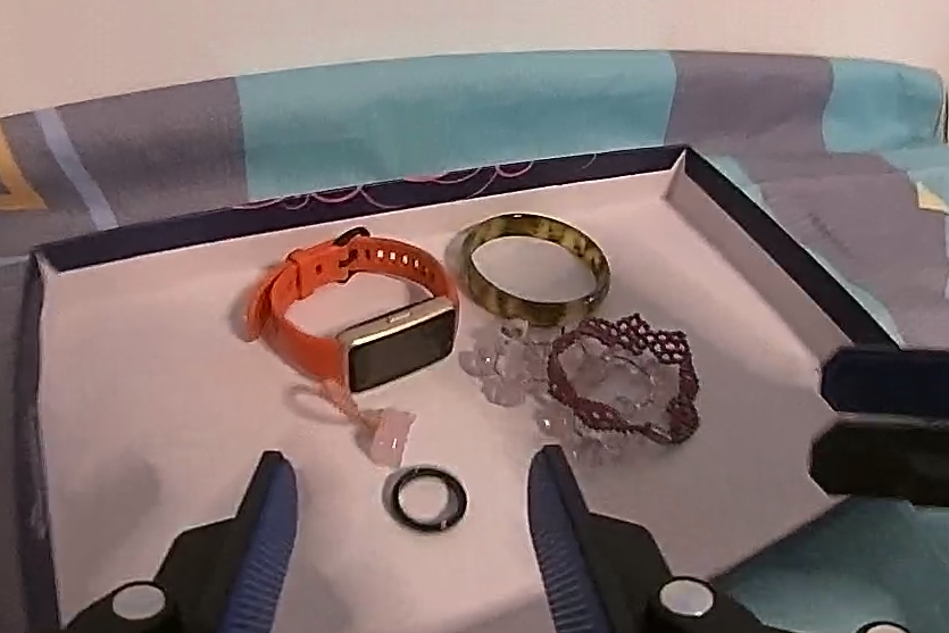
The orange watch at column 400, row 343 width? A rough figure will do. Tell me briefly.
70 millimeters, roughly.
